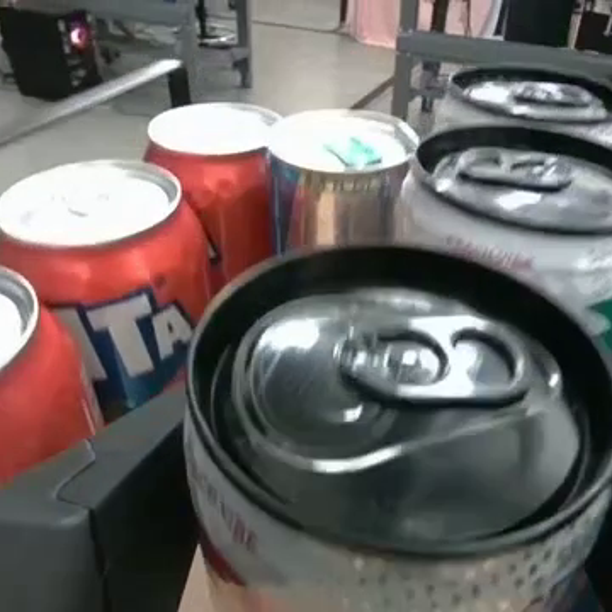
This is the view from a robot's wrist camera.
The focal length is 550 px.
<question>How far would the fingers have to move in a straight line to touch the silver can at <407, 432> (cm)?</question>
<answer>4.5</answer>
